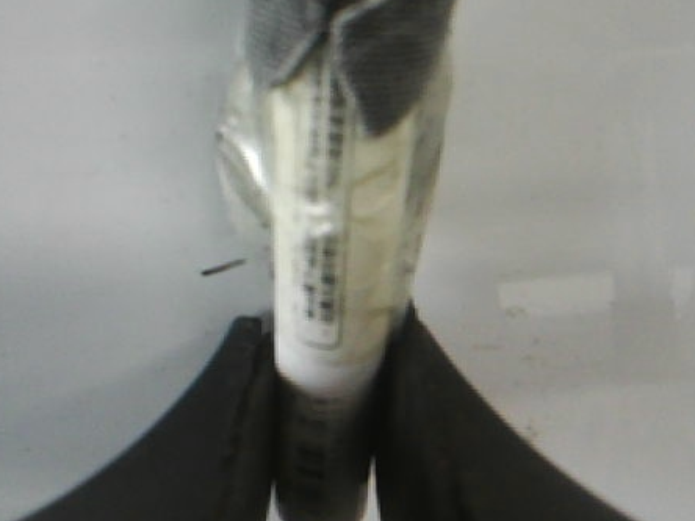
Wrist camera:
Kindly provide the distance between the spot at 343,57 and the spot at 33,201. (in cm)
5.9 centimeters
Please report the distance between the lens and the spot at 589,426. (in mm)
148 millimeters
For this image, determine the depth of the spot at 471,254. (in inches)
4.9 inches
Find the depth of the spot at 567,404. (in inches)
5.7 inches
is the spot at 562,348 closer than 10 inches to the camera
Yes
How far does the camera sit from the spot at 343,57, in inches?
3.0 inches
